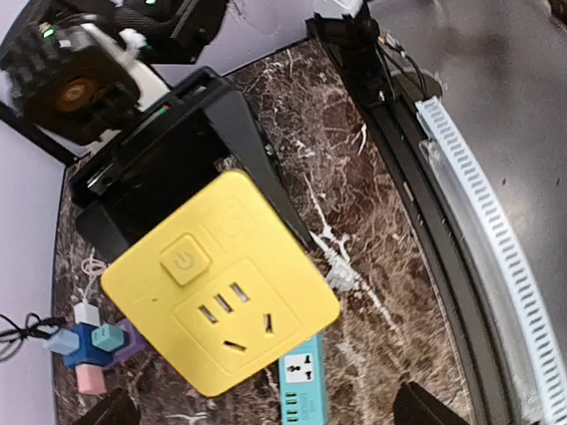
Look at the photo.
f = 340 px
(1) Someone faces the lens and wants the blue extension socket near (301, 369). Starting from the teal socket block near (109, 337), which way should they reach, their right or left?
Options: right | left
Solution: left
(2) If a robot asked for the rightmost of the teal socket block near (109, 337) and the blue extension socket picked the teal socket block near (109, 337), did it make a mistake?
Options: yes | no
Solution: yes
